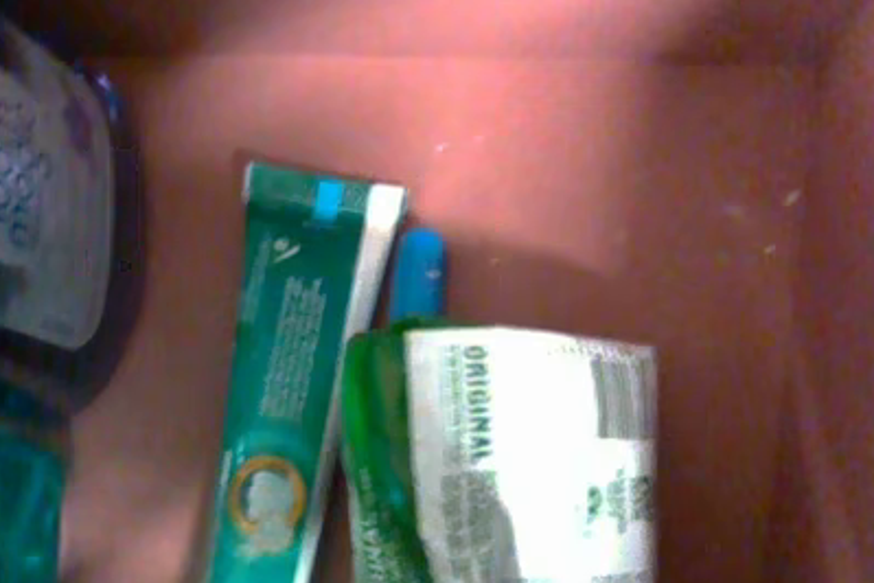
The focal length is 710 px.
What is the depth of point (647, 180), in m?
0.146
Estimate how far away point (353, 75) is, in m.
0.162
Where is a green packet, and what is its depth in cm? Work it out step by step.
Pixel: (498, 415)
Endpoints: (355, 552), (653, 552)
Size in the image = 653 - 355 = 298 px
Physical size: about 4.9 cm
Depth = focal length * physical size / size in the image = 710 * 4.9 / 298 = 11.7 cm
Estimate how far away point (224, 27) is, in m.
0.158
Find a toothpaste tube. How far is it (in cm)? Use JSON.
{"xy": [323, 222], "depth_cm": 15.3}
